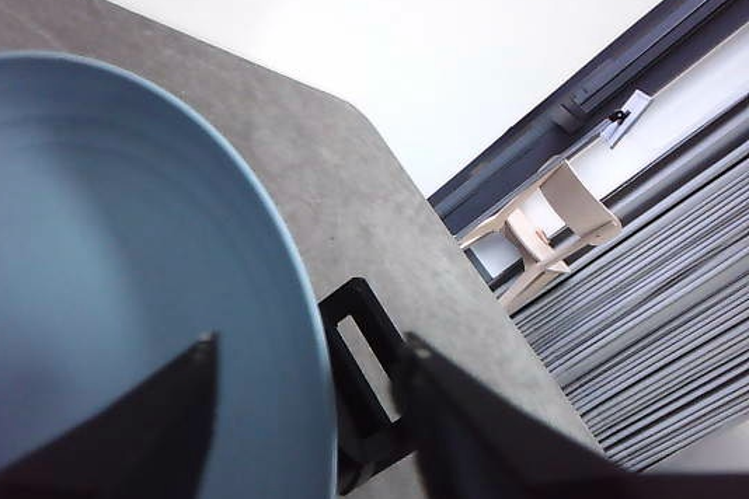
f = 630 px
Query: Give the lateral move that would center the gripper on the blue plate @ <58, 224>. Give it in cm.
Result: It's 7.7 cm left.
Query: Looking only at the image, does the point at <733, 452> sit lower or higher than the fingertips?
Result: In the image, the point at <733, 452> appears lower than the fingertips.
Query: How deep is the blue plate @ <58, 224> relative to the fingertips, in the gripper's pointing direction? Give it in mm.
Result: 74 mm along the approach axis.
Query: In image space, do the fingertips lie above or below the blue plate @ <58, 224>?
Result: The fingertips appear below the blue plate @ <58, 224> in the image.
